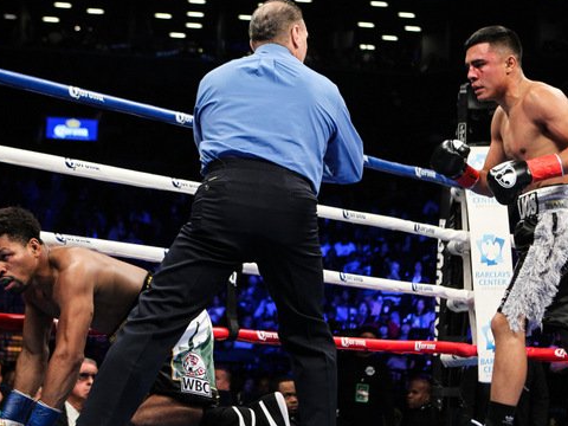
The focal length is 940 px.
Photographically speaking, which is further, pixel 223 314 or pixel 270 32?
pixel 223 314

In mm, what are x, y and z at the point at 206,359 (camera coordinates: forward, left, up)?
(2430, 201, -379)

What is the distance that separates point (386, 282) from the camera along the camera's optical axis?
3.24 metres

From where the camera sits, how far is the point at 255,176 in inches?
77.4

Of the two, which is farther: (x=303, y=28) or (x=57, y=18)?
(x=57, y=18)

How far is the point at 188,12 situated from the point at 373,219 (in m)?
14.8

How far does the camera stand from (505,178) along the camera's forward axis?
2411 mm

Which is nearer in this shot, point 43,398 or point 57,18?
point 43,398

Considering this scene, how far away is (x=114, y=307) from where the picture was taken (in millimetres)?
2388

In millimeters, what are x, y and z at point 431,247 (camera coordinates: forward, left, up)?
(13800, -2166, -513)

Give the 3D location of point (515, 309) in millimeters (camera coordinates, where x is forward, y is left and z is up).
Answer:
(2446, -603, -251)

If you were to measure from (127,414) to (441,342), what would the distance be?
1754mm

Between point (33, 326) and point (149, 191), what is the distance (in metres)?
11.6

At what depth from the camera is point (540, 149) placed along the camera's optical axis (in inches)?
101

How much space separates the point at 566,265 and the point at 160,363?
1.18 metres

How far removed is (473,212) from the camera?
349 centimetres

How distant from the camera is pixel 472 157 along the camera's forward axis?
3.55 metres

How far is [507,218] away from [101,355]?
25.9 feet

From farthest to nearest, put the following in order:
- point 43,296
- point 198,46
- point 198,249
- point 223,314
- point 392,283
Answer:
point 198,46, point 223,314, point 392,283, point 43,296, point 198,249

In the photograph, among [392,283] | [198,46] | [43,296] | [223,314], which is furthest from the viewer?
[198,46]

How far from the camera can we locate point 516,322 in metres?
2.44

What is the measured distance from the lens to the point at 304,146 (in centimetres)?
204

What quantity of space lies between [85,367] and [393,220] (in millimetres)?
1398
